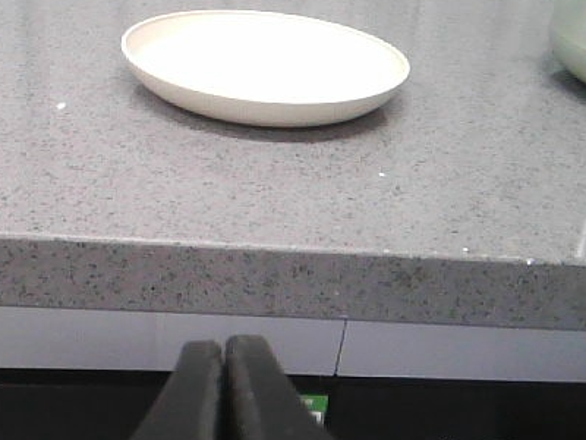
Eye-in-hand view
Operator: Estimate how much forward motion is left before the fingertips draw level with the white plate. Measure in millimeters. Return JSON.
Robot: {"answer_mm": 433}
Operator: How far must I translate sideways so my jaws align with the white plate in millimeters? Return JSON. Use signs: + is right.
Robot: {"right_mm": 39}
